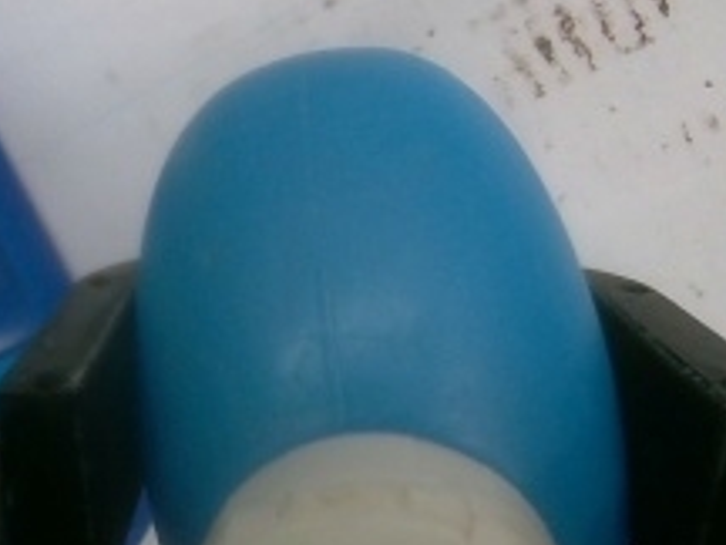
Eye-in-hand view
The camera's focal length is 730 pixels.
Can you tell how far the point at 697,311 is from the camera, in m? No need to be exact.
Around 0.32 meters

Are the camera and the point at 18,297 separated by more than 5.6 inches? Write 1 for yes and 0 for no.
1

